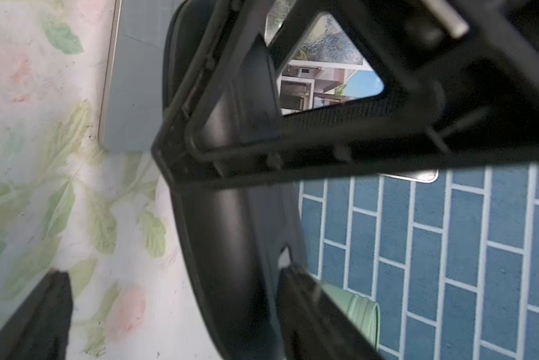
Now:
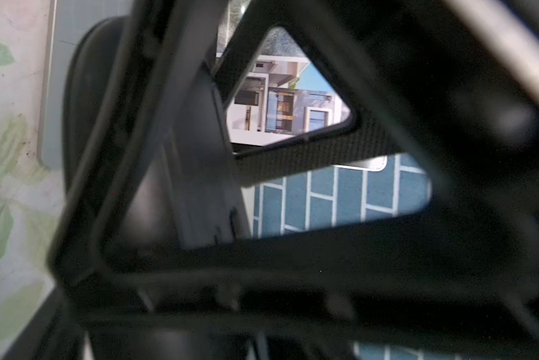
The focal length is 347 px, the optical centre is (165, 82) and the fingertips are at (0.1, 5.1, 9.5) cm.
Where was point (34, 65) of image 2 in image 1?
[99, 55]
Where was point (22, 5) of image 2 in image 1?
[92, 0]
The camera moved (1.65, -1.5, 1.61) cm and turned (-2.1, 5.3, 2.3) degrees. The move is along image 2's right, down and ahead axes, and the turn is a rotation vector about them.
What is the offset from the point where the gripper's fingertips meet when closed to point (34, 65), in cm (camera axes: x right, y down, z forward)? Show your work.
Same point in image 1: (99, 55)
Lens distortion: small
Corrected for the turn = (99, 55) rotated by (2.1, -5.3, -2.3) degrees = (63, 45)
Shift in x = 63 - 34 = 29 px
Pixels from centre = 63 - 165 = -102 px
Depth = (focal length * move right - pixels from centre * move ahead) / shift = (347 * 1.65 - (-102) * 1.61) / 29 = (572.55 - (-164.22)) / 29 = 736.77 / 29 = 25.4 cm
Right of the camera = (x - centre x) * depth / focal length = (34 - 165) * 25.4 / 347 = -9.6 cm
Down from the camera = (y - centre y) * depth / focal length = (65 - 82) * 25.4 / 347 = -1.2 cm
From the fingertips = (right, down, depth) - fingertips = (-9.6, -1.2, 25.4) - (0.1, 5.1, 9.5) = (-9.7, -6.3, 15.9) cm
Between the fingers? no
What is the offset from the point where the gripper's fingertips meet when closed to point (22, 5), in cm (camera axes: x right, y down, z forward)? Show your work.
Same point in image 1: (92, 0)
Lens distortion: small
Corrected for the turn = (92, 0) rotated by (2.1, -5.3, -2.3) degrees = (53, -12)
Shift in x = 53 - 22 = 31 px
Pixels from centre = 53 - 165 = -112 px
Depth = (focal length * move right - pixels from centre * move ahead) / shift = (347 * 1.65 - (-112) * 1.61) / 31 = (572.55 - (-180.32)) / 31 = 752.87 / 31 = 24.3 cm
Right of the camera ~ -10.0 cm
Down from the camera ~ -5.0 cm
From the fingertips = (right, down, depth) - fingertips = (-10.0, -5.0, 24.3) - (0.1, 5.1, 9.5) = (-10.1, -10.1, 14.8) cm
Between the fingers? no
